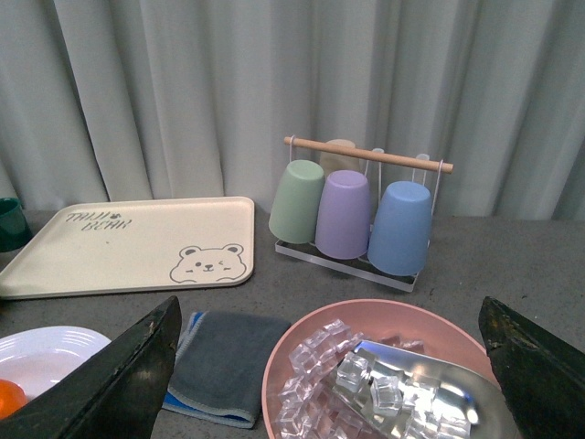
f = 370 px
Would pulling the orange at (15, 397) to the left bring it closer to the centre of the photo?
no

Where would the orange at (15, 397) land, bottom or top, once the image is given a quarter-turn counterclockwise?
bottom

